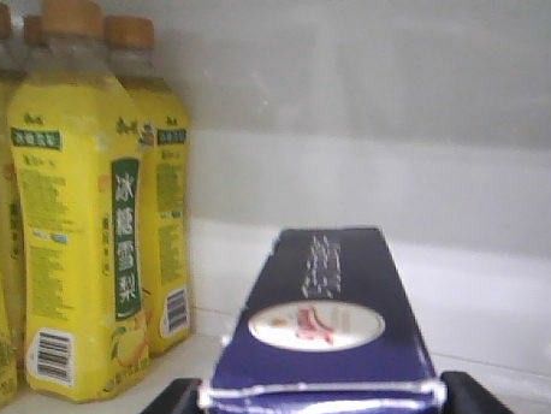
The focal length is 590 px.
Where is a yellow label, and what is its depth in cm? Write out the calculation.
Pixel: (72, 125)
Opposite edges: (70, 76), (92, 398)
Size in pixels = sqrt((92 - 70)^2 + (398 - 76)^2) = 323 px
Real size ≈ 17.5 cm
Depth = focal length * real size / size in pixels = 590 * 17.5 / 323 = 32.0 cm
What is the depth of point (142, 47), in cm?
37.5
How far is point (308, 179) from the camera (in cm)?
39.8
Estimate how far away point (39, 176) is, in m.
0.312
